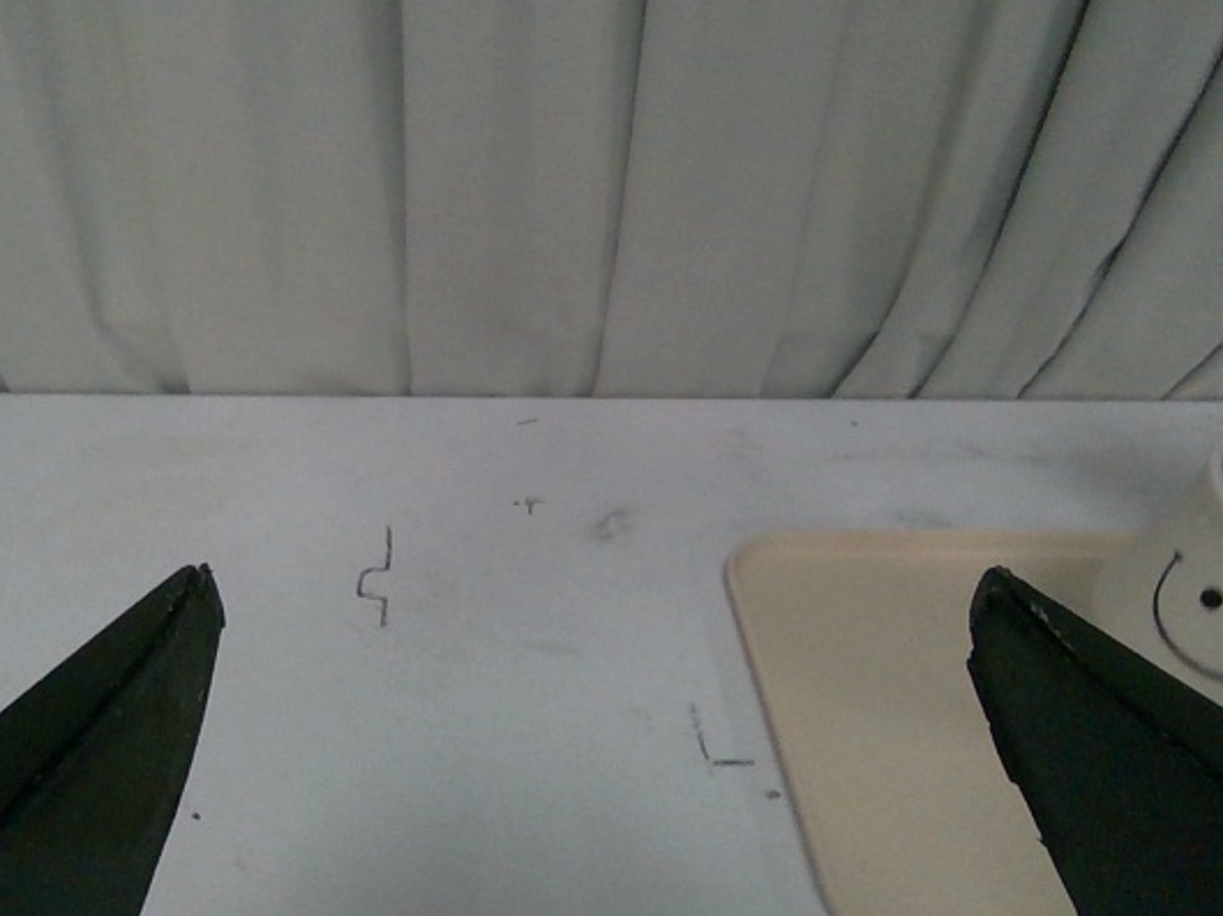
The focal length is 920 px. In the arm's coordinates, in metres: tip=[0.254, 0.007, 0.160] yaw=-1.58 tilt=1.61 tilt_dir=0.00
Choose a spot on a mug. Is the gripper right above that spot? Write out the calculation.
Mug: at (1164, 596)
Spot straight below the gripper: below the image
Error right in the image ≈ 0.273 m
Error up in the image ≈ 0.210 m
Image right, in the arm's axes = (cos(yaw), sin(yaw)) = (cos(-1.58), sin(-1.58)) = (-0.009, -1.000)
Image up, in the arm's axes = (-sin(yaw), cos(yaw)) = (1.000, -0.009)
Move = error right × image right + error up × image up = 0.273 × (-0.009, -1.000) + 0.210 × (1.000, -0.009) = (0.208, -0.275) m
Target = tip + move = (0.254, 0.007) + (0.208, -0.275) = (0.462, -0.268) m
Distance to move = √(0.208² + (-0.275)²) = 0.345 m
Lined up (within 0.02 m)? 0.345 ≥ 0.02, so no
